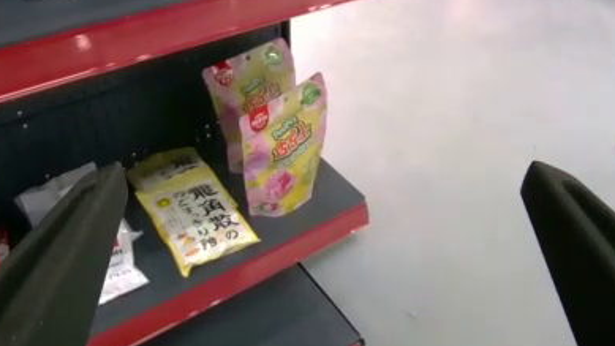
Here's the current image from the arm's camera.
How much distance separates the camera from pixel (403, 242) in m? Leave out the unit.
1.46
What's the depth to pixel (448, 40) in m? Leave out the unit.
2.31
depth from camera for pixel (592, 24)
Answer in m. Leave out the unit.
2.41
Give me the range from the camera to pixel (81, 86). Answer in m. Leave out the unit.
0.81
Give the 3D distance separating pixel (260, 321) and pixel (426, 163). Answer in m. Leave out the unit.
0.83
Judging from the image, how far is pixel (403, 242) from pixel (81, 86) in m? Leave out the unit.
0.96
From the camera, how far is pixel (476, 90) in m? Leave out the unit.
2.03
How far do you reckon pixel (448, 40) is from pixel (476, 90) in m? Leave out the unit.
0.38
